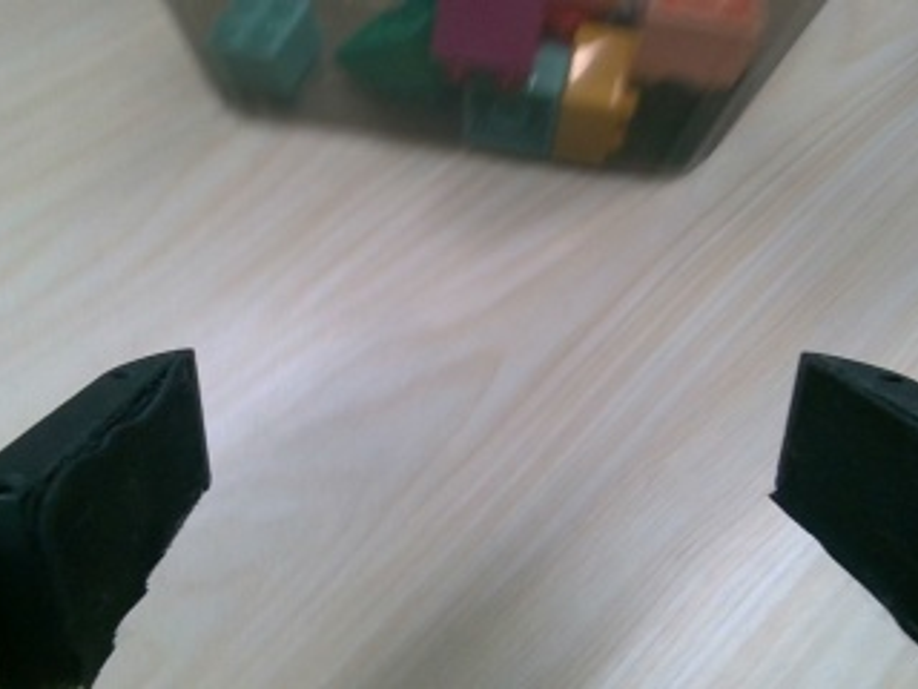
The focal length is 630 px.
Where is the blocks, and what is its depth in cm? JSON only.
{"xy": [598, 110], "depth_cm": 20.2}
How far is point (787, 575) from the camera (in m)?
0.170
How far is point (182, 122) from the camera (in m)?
0.242
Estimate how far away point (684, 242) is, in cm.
21.7
